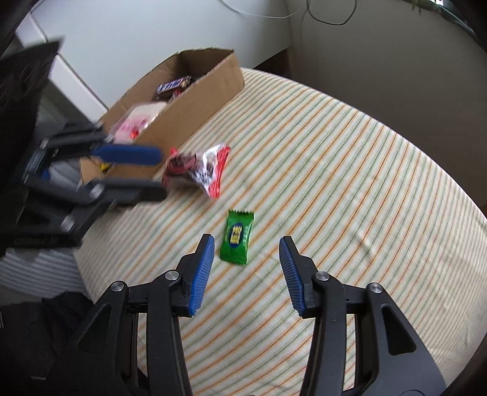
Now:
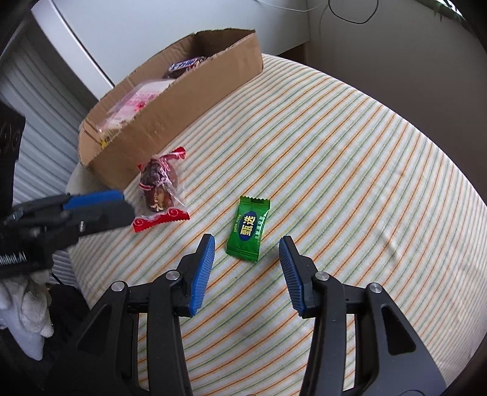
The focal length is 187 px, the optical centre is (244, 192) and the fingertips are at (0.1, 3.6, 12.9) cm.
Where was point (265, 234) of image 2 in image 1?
[251, 241]
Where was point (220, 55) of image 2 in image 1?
[203, 79]
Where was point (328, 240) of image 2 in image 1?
[305, 243]
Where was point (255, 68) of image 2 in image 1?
[236, 86]
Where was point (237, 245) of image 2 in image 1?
[228, 251]
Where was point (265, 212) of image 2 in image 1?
[250, 222]
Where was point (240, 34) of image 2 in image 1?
[220, 54]
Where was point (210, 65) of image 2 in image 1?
[193, 90]
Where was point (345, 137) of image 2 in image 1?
[319, 148]
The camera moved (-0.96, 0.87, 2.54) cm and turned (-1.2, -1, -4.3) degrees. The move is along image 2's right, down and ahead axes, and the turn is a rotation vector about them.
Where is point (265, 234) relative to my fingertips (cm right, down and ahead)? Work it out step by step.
Same point in image 1: (251, 241)
Lens distortion: small
Without the rotation = (251, 241) rotated by (1.2, 1, 4.3) degrees = (251, 237)
Parallax in x = 251 - 265 = -14 px
Pixels from centre = 251 - 244 = 7 px
Depth = (focal length · move right - pixels from centre · move ahead) / parallax = (187 · (-0.96) - 7 · 2.54) / (-14) = (-179.52 - 17.78) / (-14) = -197.3 / (-14) = 14.1 cm
Right of the camera = (x - centre x) · depth / focal length = (265 - 244) · 14.1 / 187 = 1.6 cm
Down from the camera = (y - centre y) · depth / focal length = (234 - 192) · 14.1 / 187 = 3.2 cm
From the fingertips = (right, down, depth) - fingertips = (1.6, 3.2, 14.1) - (0.1, 3.6, 12.9) = (1.5, -0.4, 1.2) cm
Is that point where the fingertips would close? maybe
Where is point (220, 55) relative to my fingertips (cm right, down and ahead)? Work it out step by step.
Same point in image 1: (203, 79)
Lens distortion: too large to triangulate
Depth ≈ 16.0 cm
Right of the camera ≈ -2.6 cm
Down from the camera ≈ -14.8 cm
From the fingertips = (right, down, depth) - fingertips = (-2.6, -14.8, 16.0) - (0.1, 3.6, 12.9) = (-2.7, -18.4, 3.1) cm
Is that point where the fingertips would close? no
